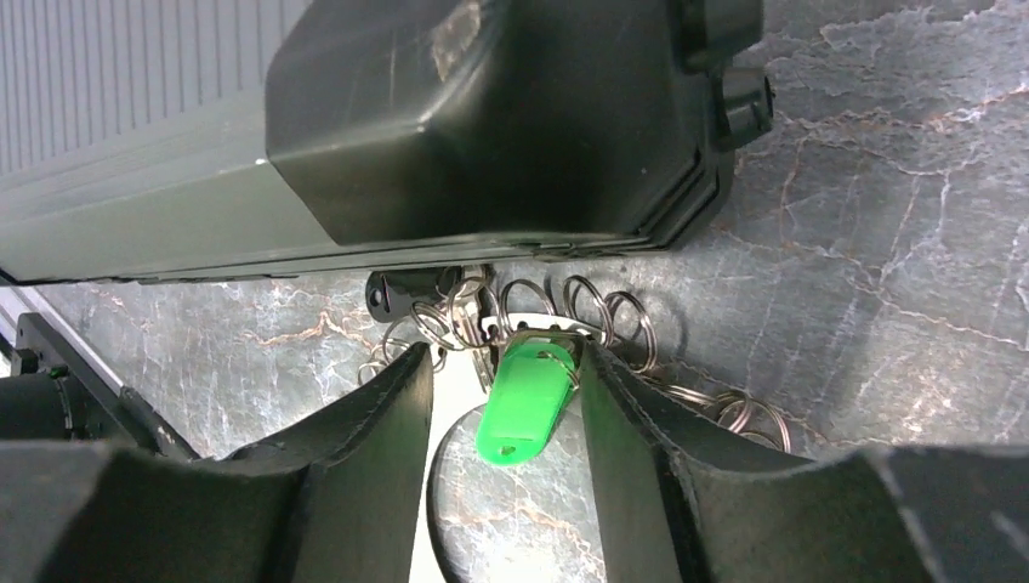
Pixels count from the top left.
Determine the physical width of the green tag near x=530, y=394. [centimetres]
2.0
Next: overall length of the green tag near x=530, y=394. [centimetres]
3.7
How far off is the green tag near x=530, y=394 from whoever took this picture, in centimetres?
14.7
